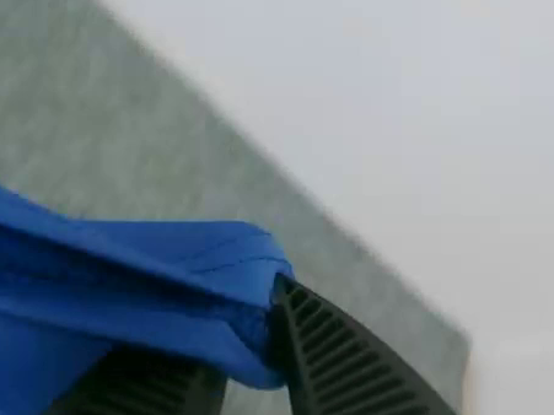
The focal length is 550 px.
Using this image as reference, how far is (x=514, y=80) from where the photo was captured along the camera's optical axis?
1.260 ft

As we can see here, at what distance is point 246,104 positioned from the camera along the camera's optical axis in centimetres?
45.6

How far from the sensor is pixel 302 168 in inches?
19.53

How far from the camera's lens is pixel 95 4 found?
38.4cm

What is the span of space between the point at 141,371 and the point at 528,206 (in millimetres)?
448

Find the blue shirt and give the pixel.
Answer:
(49, 284)

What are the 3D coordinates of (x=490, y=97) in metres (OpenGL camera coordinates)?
(0.157, 0.081, -0.399)

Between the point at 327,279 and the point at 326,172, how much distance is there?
0.10 metres

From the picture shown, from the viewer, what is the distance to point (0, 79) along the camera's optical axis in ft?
1.04

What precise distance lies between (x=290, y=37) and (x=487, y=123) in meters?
0.16

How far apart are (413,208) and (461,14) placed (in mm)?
197

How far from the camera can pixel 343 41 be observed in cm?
39.3

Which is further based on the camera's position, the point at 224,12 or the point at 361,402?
the point at 224,12

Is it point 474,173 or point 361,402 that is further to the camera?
point 474,173

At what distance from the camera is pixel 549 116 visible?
1.310ft

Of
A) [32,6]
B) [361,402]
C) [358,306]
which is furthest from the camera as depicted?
[358,306]

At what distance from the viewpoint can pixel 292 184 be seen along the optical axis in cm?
48.6

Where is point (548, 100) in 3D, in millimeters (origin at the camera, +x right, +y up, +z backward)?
(195, 77, -390)
